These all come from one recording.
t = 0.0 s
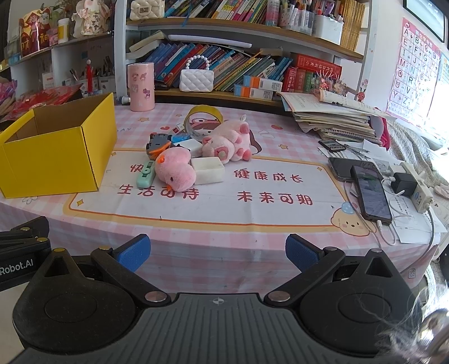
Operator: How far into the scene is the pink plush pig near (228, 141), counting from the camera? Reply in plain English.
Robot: 388 mm.
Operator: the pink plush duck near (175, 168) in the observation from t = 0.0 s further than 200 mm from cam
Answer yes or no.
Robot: yes
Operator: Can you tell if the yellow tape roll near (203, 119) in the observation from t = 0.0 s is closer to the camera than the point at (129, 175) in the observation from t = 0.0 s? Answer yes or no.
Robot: no
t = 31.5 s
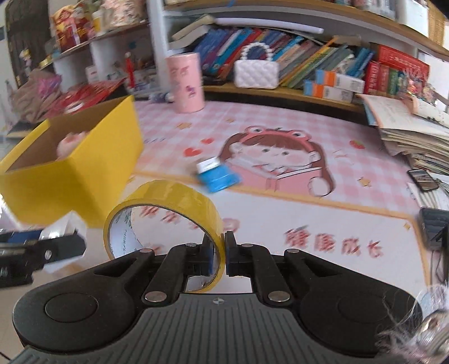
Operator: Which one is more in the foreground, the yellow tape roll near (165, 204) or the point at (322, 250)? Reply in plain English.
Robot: the yellow tape roll near (165, 204)
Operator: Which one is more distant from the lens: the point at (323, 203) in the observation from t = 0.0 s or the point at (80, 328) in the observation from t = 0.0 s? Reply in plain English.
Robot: The point at (323, 203) in the observation from t = 0.0 s is further.
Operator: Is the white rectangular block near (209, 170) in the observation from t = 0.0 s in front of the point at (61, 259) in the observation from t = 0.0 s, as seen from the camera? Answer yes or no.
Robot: no
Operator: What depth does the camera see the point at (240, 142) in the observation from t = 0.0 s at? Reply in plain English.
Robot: About 399 mm from the camera.
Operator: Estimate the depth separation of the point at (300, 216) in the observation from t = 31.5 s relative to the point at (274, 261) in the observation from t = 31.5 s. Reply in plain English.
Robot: I'd say 180 mm.
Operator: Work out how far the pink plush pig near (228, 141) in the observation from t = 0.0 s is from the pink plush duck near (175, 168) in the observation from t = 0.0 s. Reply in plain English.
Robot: About 124 mm.
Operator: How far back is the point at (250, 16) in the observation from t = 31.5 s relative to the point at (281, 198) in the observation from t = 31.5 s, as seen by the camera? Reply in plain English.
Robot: Approximately 211 mm.
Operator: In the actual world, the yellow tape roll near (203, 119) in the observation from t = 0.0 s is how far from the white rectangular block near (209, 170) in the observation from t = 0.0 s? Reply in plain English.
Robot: ~314 mm
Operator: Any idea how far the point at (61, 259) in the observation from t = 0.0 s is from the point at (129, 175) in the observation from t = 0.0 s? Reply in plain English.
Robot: Around 314 mm, point to point.
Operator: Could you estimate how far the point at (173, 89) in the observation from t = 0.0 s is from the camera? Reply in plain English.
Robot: Its depth is about 745 mm.
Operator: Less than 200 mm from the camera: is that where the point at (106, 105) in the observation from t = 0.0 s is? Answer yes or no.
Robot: no
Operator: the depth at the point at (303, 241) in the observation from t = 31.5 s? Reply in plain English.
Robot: About 234 mm.
